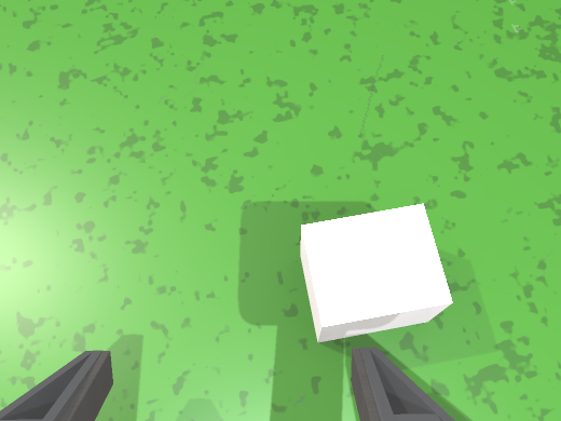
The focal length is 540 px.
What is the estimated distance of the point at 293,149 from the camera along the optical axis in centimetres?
16.2

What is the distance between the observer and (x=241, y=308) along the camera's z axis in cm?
14.5

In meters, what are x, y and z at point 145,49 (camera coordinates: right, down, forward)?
(-0.044, -0.052, 0.177)

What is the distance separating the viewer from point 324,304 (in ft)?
0.395

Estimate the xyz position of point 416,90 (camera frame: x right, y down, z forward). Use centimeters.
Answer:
(4.2, -3.7, 16.8)

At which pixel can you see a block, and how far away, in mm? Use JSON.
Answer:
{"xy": [372, 272], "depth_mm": 123}

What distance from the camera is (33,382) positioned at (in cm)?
14.0

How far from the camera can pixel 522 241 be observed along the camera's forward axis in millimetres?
150

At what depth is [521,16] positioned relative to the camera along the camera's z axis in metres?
0.178

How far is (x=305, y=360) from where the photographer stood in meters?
0.140

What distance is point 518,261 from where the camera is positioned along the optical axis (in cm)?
14.8
